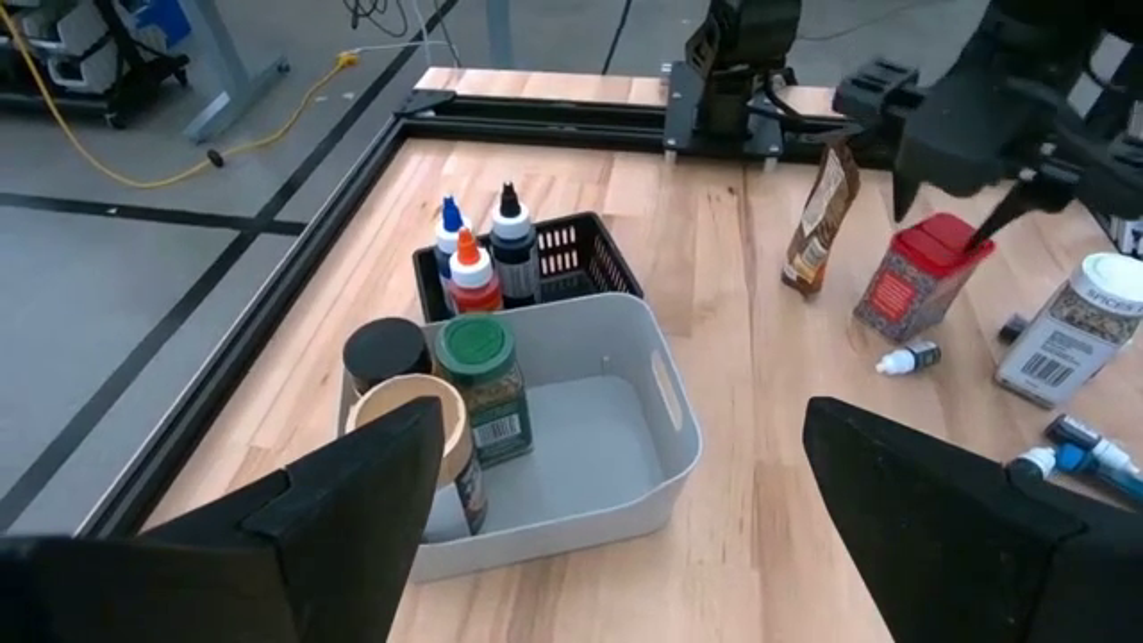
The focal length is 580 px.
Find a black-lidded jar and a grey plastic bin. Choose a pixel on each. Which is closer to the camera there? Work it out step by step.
Black-lidded jar: pixel (386, 354), depth ≈ 30.5 cm
Grey plastic bin: pixel (581, 493), depth ≈ 37.3 cm
Comparison: 30.5 < 37.3
Closer to the camera: black-lidded jar
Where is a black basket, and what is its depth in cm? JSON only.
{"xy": [584, 268], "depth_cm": 50.7}
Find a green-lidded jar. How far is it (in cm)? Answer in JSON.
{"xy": [474, 338], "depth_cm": 32.1}
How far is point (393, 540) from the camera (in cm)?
8.5
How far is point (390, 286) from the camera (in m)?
0.509
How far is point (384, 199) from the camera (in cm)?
59.6
